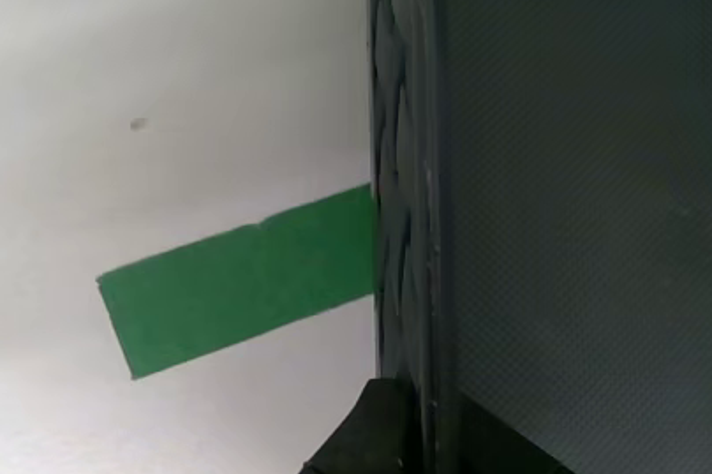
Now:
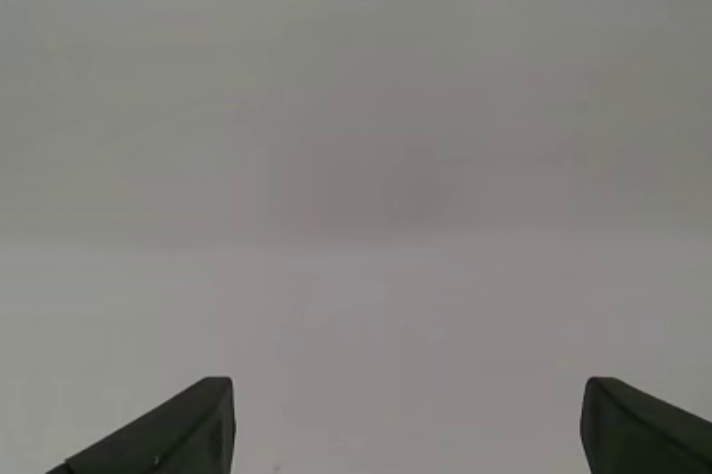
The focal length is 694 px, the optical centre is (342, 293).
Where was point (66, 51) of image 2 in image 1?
out of view
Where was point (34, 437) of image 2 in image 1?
out of view
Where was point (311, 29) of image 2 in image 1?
out of view
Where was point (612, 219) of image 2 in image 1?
out of view
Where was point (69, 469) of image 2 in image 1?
on the gripper
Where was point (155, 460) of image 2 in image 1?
on the gripper
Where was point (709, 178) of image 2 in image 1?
out of view
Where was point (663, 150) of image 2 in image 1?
out of view
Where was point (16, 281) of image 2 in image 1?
out of view
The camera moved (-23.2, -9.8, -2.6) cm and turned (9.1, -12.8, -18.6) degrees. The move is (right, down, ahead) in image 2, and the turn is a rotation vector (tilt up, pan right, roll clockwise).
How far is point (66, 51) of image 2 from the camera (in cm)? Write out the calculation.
Same point in image 1: out of view, so can't triangulate
Estimated depth ≈ 23.3 cm
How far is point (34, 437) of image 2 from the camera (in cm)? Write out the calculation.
Same point in image 1: out of view, so can't triangulate
Estimated depth ≈ 21.9 cm
